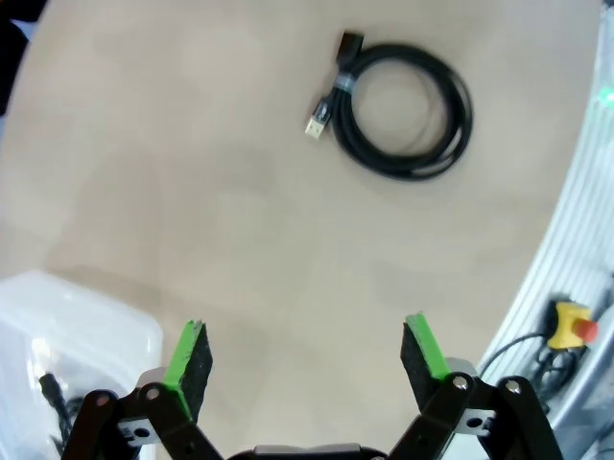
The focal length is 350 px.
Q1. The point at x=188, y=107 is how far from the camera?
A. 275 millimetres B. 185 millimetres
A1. A. 275 millimetres

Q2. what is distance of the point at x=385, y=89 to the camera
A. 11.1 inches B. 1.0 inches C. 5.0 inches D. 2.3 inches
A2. A. 11.1 inches

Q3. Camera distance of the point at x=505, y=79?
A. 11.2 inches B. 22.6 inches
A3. A. 11.2 inches

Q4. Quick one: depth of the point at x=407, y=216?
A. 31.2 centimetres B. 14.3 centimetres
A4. A. 31.2 centimetres

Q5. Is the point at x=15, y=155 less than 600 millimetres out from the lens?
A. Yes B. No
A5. A. Yes

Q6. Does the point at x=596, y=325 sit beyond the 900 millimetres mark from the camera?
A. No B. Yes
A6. A. No

